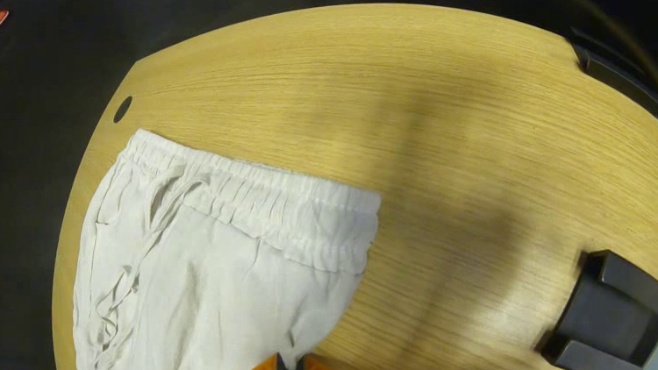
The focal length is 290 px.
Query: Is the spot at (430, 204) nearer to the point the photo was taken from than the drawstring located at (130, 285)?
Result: yep
